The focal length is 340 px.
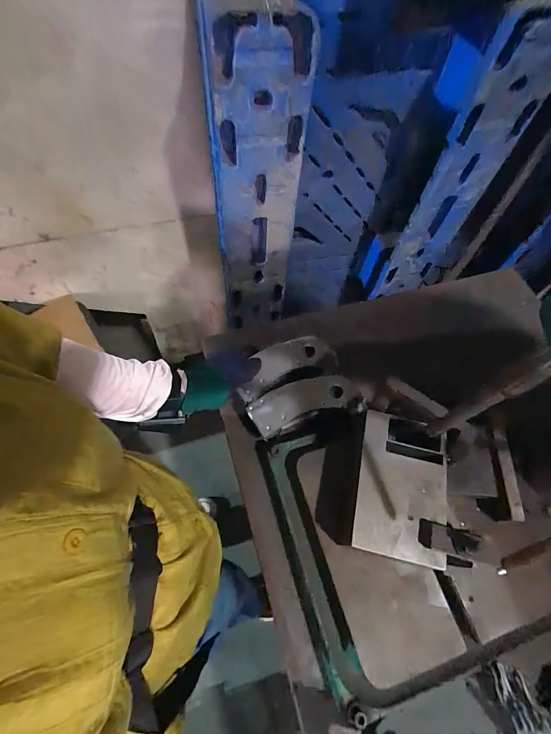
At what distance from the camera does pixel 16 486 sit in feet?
0.62

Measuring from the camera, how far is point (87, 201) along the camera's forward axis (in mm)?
714

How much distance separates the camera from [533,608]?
462 millimetres

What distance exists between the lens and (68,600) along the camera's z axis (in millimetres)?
183

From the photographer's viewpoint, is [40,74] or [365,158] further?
[365,158]

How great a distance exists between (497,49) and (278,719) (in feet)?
5.22

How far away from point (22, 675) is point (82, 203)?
788mm

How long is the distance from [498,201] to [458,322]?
318 mm

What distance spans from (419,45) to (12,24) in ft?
2.06

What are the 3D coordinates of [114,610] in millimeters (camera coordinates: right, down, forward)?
(-96, 145, 202)

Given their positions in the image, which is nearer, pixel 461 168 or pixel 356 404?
pixel 356 404

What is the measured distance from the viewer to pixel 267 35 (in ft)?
1.36

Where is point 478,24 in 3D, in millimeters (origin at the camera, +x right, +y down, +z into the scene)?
(294, -495, 491)

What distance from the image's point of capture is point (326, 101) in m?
0.62

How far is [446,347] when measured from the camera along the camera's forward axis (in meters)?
0.71

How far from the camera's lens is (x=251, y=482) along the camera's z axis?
1.951 feet

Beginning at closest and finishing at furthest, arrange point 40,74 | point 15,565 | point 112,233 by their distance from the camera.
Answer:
point 15,565, point 40,74, point 112,233

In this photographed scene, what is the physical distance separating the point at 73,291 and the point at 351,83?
788 millimetres

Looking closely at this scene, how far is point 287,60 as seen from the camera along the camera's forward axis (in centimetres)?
45.2

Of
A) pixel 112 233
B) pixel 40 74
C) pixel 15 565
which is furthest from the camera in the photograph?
pixel 112 233

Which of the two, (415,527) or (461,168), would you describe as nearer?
(415,527)

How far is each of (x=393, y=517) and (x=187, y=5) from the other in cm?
76.0

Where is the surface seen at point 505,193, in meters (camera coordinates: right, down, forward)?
(0.519, -0.392, 0.765)
